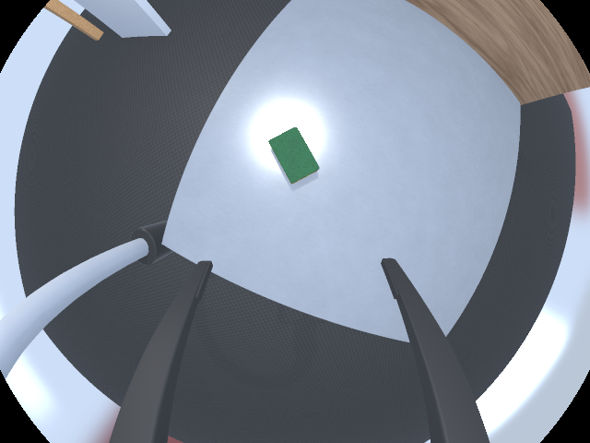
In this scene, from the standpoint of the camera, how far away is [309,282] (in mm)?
417

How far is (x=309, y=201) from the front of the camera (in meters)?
0.393

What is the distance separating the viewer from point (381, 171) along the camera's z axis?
384 mm

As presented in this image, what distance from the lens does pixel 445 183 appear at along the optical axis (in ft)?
1.271

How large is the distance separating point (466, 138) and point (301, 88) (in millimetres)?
431

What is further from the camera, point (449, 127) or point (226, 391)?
point (226, 391)

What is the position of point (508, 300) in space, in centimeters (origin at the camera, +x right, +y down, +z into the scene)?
(232.8, 86.0, 124.1)

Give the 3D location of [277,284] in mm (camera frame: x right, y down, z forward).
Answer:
(-38, 133, 417)

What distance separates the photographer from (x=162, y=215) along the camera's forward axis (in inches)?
42.87

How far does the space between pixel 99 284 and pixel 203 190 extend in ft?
6.056

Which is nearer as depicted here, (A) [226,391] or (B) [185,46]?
(B) [185,46]

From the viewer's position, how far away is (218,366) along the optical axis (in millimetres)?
1262

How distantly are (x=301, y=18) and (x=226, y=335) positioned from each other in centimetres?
162.7

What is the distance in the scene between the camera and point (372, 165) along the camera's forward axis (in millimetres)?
383

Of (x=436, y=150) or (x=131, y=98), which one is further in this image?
(x=131, y=98)

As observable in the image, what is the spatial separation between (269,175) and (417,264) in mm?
384

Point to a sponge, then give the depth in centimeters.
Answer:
[294,155], 34.2 centimeters

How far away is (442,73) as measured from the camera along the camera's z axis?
0.344 metres
